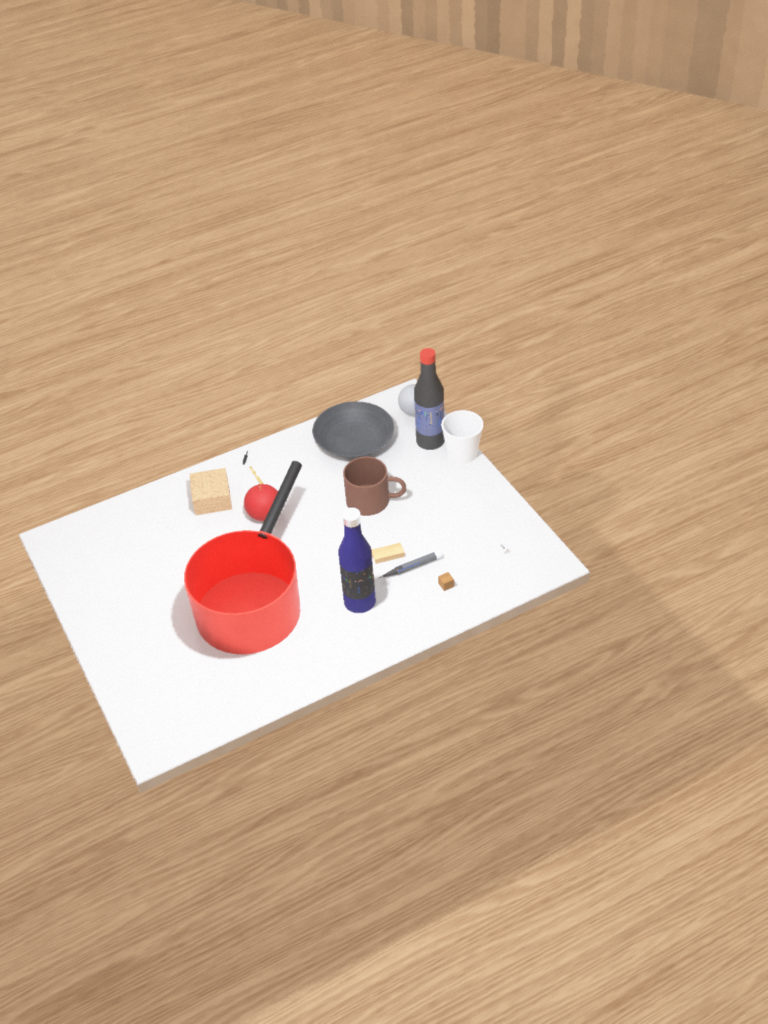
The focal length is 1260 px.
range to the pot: 236cm
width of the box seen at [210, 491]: 7cm
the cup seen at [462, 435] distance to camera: 259cm
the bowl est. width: 17cm
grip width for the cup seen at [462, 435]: 7cm
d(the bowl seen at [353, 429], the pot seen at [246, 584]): 46cm
